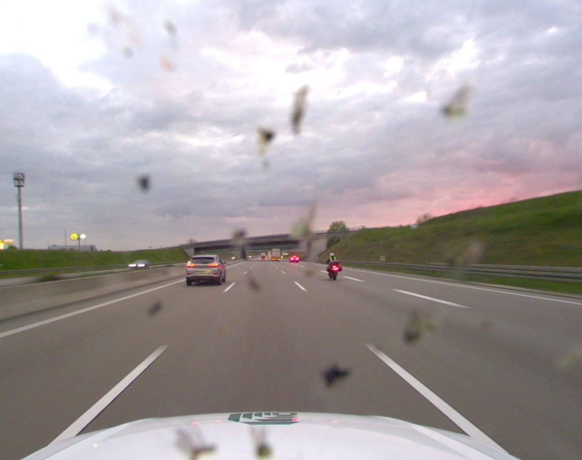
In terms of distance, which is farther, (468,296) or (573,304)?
(468,296)

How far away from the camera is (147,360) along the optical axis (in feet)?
20.2

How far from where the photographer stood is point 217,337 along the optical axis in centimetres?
806

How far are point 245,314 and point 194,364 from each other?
5.27 metres

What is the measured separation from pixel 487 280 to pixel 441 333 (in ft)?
51.1

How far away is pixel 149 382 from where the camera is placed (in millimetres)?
5144

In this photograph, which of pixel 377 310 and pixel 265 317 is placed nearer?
pixel 265 317

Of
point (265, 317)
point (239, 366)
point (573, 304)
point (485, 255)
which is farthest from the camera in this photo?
point (485, 255)

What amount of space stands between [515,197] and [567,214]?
36305mm

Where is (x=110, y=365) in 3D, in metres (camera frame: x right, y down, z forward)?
(-2.68, 1.97, 5.93)

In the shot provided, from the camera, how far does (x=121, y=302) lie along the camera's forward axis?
14.4m

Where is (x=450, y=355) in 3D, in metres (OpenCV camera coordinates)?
(2.39, 1.91, 6.59)

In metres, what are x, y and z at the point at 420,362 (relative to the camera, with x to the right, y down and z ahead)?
(1.83, 1.89, 6.19)

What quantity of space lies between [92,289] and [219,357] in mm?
11444

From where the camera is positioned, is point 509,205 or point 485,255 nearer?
point 485,255

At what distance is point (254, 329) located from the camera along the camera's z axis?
8788mm

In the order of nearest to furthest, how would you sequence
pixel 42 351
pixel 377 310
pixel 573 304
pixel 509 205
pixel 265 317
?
pixel 42 351 < pixel 265 317 < pixel 377 310 < pixel 573 304 < pixel 509 205

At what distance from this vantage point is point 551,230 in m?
26.6

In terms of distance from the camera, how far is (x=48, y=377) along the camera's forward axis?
207 inches

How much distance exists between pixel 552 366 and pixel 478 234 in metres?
31.8

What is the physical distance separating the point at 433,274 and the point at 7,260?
48272 millimetres

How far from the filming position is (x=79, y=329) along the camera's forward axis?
9.13 meters

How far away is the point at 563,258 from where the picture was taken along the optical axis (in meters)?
22.2
